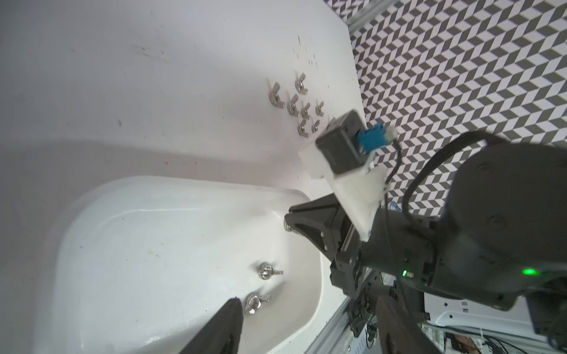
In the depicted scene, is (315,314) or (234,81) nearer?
(315,314)

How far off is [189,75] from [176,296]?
23.5cm

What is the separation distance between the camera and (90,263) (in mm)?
160

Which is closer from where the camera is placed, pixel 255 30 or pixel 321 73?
pixel 255 30

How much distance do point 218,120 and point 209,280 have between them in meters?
0.188

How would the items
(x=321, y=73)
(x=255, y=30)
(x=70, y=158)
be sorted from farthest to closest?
(x=321, y=73)
(x=255, y=30)
(x=70, y=158)

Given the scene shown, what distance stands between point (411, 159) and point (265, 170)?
573 millimetres

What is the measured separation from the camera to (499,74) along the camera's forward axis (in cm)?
52.0

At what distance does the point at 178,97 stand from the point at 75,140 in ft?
0.329

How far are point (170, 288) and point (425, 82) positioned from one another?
2.550 feet

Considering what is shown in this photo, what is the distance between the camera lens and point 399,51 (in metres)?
0.639

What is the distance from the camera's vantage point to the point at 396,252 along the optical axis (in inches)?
6.51

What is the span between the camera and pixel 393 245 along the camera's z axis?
16.6cm

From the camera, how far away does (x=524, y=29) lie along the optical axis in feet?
1.591

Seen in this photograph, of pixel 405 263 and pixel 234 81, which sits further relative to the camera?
pixel 234 81

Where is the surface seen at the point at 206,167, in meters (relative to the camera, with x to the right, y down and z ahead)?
(-0.111, -0.023, 0.241)

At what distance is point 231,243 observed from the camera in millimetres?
252

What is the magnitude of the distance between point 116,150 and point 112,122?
0.025 m

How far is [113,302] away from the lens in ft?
0.547

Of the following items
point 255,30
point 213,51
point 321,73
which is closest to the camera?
point 213,51

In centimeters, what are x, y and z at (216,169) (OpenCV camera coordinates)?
(-10.2, -2.0, 25.2)

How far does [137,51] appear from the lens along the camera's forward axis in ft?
0.671

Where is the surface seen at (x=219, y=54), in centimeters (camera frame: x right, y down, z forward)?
(-11.0, -17.5, 27.8)
